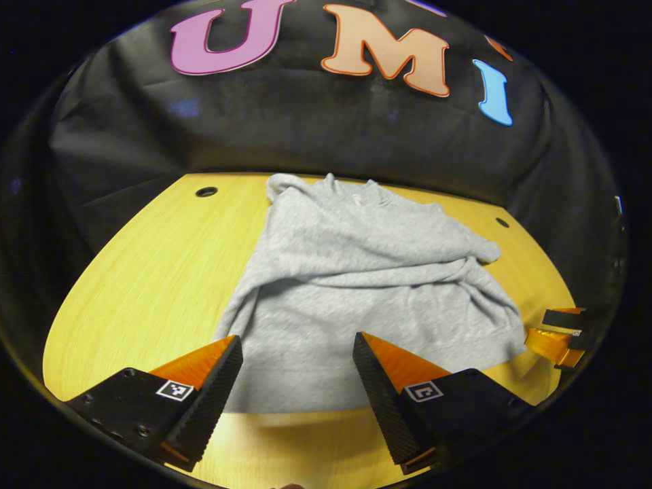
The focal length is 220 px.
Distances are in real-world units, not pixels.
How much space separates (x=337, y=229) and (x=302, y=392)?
207 mm

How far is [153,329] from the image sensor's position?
169 millimetres

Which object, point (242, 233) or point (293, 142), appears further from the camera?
point (293, 142)

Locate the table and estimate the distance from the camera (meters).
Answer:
[137,271], 0.229 meters

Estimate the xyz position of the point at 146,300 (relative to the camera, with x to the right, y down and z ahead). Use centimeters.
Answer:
(-22.4, 8.0, 19.6)

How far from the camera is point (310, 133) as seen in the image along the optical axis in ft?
1.442

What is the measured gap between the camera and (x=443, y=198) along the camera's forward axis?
0.557 meters

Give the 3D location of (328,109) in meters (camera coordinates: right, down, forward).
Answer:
(0.015, -0.338, 0.393)

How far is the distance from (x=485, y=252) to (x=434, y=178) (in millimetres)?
293

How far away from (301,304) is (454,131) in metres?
0.585

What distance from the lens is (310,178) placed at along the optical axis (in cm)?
52.4

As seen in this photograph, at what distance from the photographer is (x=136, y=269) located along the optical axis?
231mm

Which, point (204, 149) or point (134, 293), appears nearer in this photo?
point (134, 293)

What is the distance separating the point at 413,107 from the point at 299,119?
273mm

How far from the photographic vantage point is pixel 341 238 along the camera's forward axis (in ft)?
0.863

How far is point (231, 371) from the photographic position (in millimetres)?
102

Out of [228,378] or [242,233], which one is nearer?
[228,378]

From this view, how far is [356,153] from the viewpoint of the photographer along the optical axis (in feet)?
1.569
